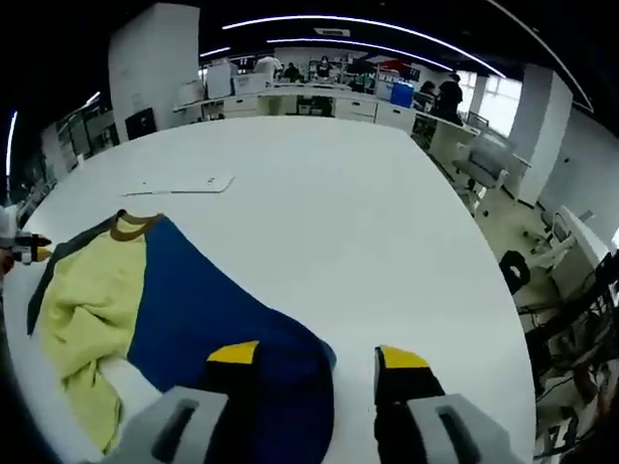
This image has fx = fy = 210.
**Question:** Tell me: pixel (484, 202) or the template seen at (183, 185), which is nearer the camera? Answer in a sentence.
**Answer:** The template seen at (183, 185) is the nearer one.

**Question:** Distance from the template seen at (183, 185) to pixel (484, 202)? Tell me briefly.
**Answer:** About 115.8 in, straight-line.

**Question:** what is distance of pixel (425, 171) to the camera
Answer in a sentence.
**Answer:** Pixel (425, 171) sits about 17.4 in away.

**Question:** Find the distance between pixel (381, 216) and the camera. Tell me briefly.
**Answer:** Close to 11.7 in.

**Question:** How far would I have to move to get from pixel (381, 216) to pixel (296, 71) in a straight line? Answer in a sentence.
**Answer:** They're about 224.7 in apart.

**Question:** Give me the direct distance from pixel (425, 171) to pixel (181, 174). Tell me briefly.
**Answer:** ~22.0 in

